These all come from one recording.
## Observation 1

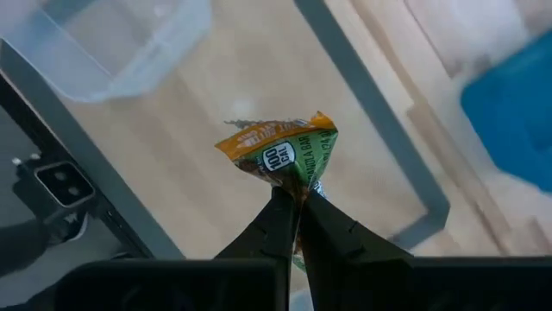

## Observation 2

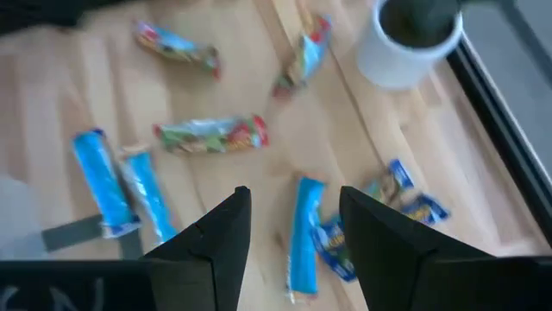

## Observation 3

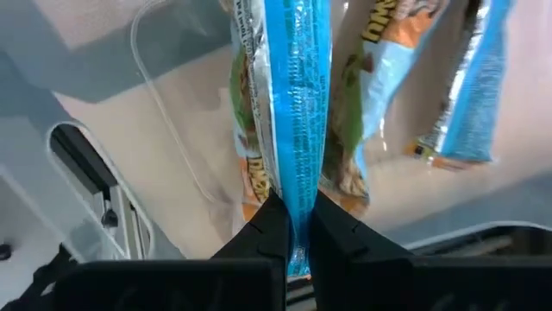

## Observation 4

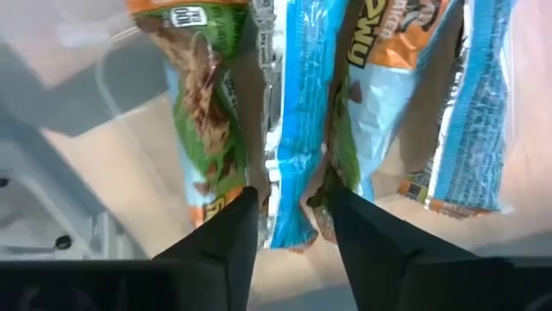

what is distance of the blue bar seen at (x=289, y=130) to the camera Around 9.5cm.
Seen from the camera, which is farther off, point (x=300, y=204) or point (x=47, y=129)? I think point (x=47, y=129).
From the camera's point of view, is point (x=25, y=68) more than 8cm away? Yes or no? yes
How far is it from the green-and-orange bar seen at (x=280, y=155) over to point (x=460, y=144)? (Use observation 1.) It comes to 28.0cm.
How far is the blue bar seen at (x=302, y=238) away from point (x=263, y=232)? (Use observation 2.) approx 4.8cm
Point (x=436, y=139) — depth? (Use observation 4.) Close to 10.3cm.
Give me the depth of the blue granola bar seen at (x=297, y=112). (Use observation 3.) It's 7.2cm away.
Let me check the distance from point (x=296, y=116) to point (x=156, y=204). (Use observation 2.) It comes to 18.7cm.
